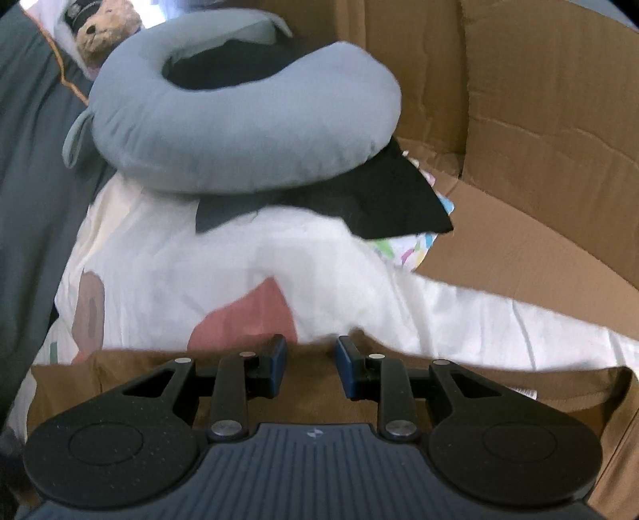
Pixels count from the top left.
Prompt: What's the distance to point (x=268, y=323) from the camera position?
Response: 163 millimetres.

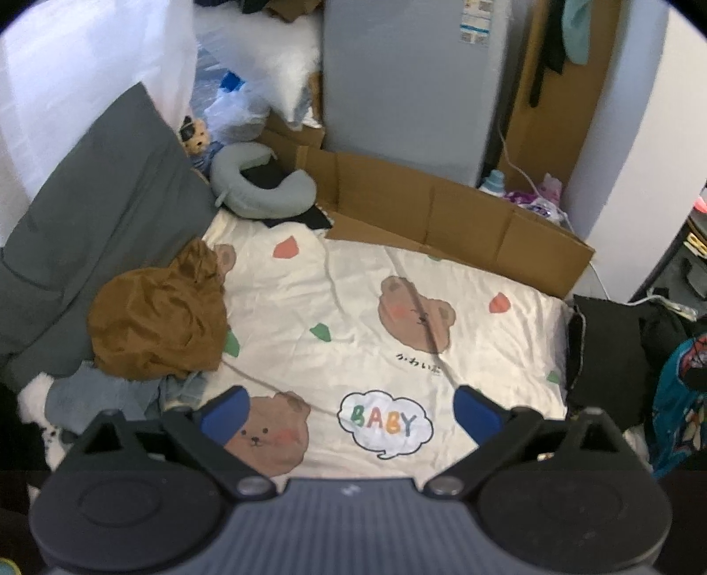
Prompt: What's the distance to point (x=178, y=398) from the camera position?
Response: 529 millimetres.

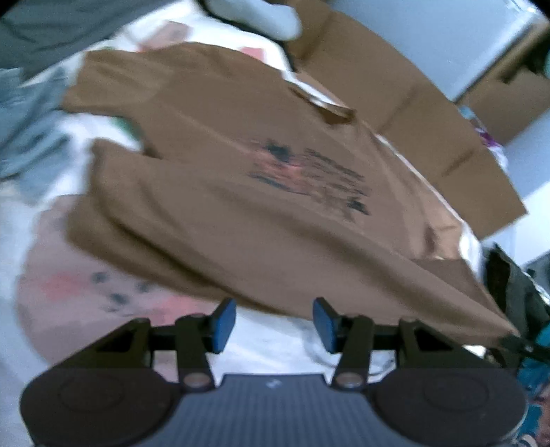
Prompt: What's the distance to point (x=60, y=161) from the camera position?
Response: 201 millimetres.

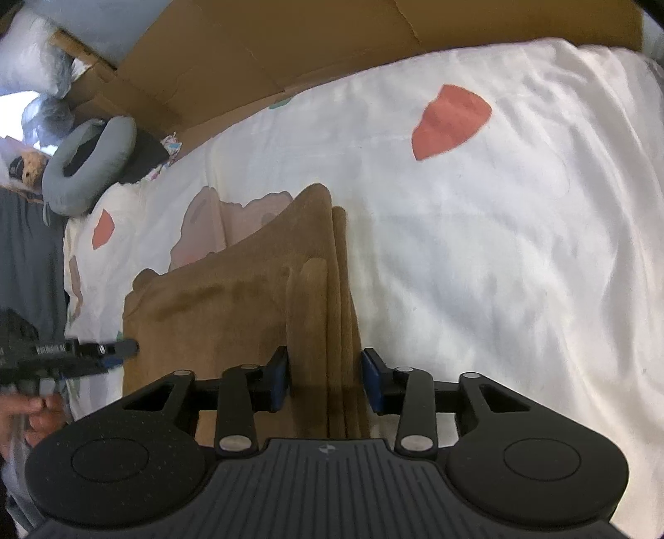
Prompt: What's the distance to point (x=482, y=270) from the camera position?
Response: 149 millimetres.

